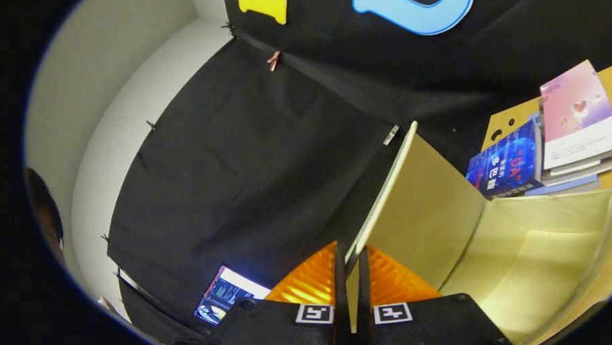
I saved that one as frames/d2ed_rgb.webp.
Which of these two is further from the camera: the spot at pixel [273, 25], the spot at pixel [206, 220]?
the spot at pixel [206, 220]
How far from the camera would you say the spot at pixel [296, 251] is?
90.6 centimeters
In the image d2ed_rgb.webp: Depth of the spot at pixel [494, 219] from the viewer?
22.8 centimeters
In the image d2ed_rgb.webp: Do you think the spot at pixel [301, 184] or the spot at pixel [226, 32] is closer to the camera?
the spot at pixel [301, 184]
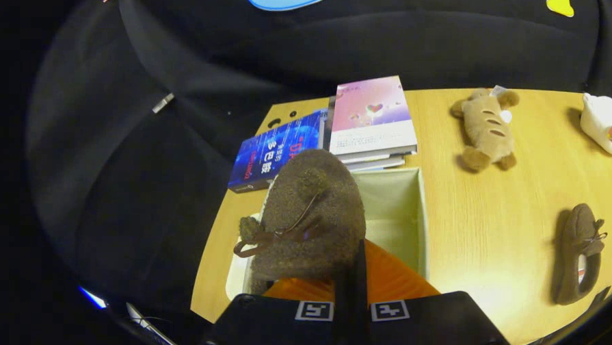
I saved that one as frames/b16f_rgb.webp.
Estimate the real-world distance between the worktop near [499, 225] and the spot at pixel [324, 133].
39.9 centimeters
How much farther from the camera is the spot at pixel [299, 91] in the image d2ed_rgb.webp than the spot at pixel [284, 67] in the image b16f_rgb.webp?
36.5 centimeters
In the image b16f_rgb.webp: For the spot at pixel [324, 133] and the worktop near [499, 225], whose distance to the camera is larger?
the spot at pixel [324, 133]
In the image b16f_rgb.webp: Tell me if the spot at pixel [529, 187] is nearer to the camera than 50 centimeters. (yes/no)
yes
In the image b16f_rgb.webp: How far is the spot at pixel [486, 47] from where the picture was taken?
37.9 centimeters
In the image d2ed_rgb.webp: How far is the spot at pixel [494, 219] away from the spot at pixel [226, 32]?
167.1 centimeters
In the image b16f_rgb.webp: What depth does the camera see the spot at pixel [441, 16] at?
35.3 centimeters
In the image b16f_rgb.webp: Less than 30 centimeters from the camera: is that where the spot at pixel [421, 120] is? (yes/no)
no
